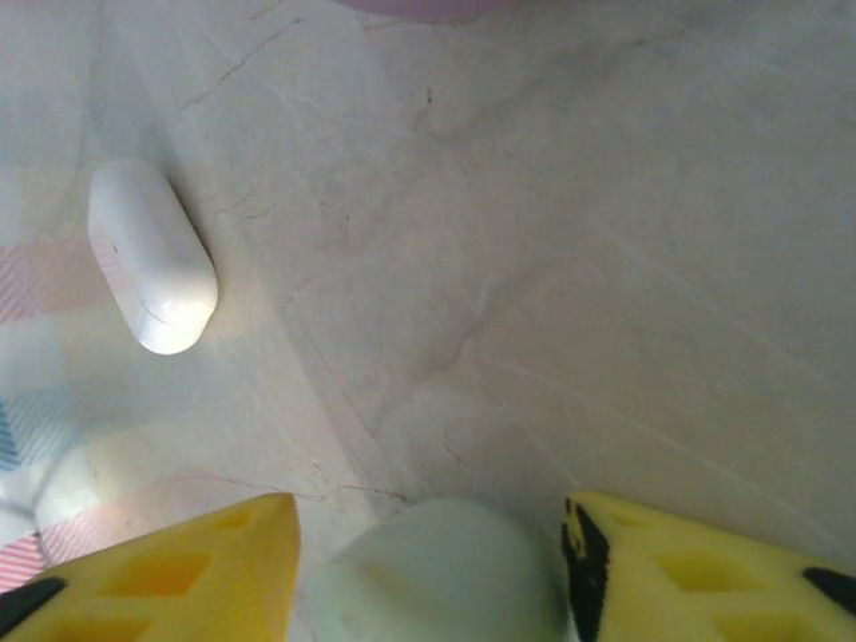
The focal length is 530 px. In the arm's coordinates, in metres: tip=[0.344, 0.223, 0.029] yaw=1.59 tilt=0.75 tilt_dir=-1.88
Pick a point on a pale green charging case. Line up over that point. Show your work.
Pale green charging case: pixel (440, 575)
Where the gripper would land: (435, 517)
Error right in the image ≈ 0.006 m
Error up in the image ≈ -0.005 m
Image right, in the arm's axes = (cos(yaw), sin(yaw)) = (cos(1.59), sin(1.59)) = (-0.019, 1.000)
Image up, in the arm's axes = (-sin(yaw), cos(yaw)) = (-1.000, -0.019)
Move = error right × image right + error up × image up = 0.006 × (-0.019, 1.000) + (-0.005) × (-1.000, -0.019) = (0.005, 0.006) m
Goal = tip + move = (0.344, 0.223) + (0.005, 0.006) = (0.349, 0.229) m
Length of the move = √(0.005² + 0.006²) = 0.008 m
Lined up to begin with (within 0.02 m)? 0.008 < 0.02, so yes
